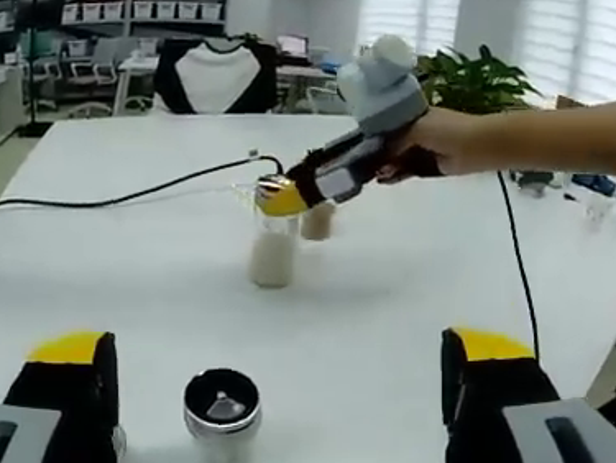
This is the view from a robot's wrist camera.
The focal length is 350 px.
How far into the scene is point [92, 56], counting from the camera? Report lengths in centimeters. 348.9 cm
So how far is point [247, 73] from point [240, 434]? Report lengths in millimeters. 1206 mm
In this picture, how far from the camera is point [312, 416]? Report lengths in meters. 0.261 m
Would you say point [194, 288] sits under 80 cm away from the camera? yes
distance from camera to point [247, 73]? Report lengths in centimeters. 114.3 cm
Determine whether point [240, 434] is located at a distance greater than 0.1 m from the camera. yes
